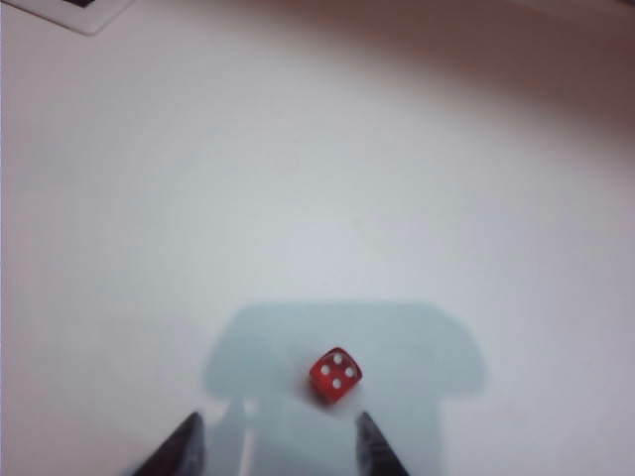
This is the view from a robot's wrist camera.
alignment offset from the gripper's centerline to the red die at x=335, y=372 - right: 1.2 cm, then down: 2.1 cm
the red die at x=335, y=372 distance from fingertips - 3.8 cm
